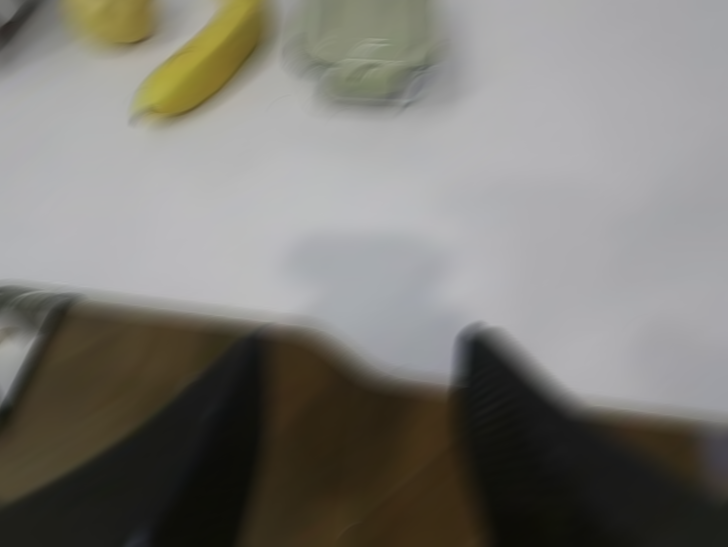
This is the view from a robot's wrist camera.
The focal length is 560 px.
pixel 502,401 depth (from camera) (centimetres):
9.3
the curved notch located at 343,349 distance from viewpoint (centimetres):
33.7
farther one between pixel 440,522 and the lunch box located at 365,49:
pixel 440,522
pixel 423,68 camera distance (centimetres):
38.8
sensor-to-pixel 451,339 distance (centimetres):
33.7
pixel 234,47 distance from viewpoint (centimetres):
43.5
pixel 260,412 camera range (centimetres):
11.2
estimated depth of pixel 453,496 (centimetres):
108.1
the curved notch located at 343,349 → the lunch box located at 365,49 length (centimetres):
20.6
